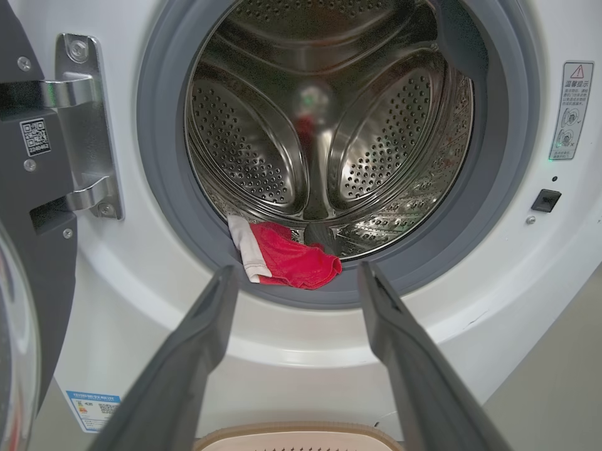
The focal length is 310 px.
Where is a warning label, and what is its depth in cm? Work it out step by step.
Location: (575, 83)
Opposite edges: (564, 159), (579, 62)
Size in pixels = √((579 − 564)² + (159 − 62)²) = 98 px
Actual size ≈ 8.0 cm
Distance = focal length × actual size ÷ size in pixels = 310 × 8.0 ÷ 98 = 25.3 cm
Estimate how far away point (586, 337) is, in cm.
80.5
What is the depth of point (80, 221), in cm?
26.7
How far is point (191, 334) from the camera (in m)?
0.076
